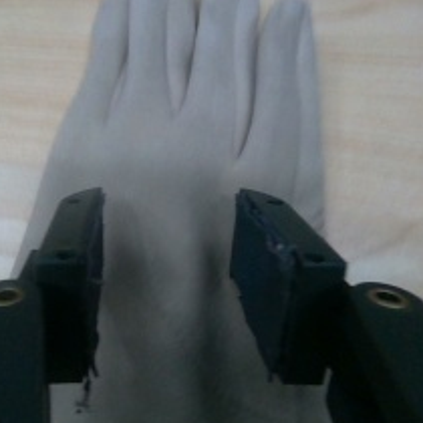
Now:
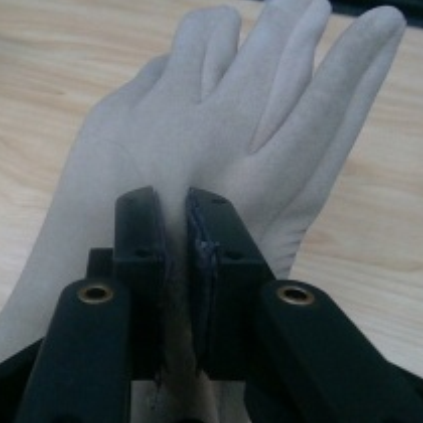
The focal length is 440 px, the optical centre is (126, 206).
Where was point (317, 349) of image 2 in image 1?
on the gripper
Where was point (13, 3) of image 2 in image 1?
out of view
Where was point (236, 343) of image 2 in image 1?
on the gripper
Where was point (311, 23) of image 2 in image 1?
moved
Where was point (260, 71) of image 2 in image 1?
moved
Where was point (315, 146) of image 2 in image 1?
moved
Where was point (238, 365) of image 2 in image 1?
on the gripper
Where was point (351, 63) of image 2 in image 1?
moved
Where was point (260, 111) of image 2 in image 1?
moved
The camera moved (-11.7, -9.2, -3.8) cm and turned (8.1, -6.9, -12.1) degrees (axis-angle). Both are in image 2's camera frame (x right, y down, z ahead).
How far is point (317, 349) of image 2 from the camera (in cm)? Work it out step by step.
In image 1: it moves with the camera, so can't triangulate
Estimated depth ~ 5.6 cm
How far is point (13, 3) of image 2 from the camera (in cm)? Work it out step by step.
In image 1: out of view, so can't triangulate
Estimated depth ~ 41.9 cm
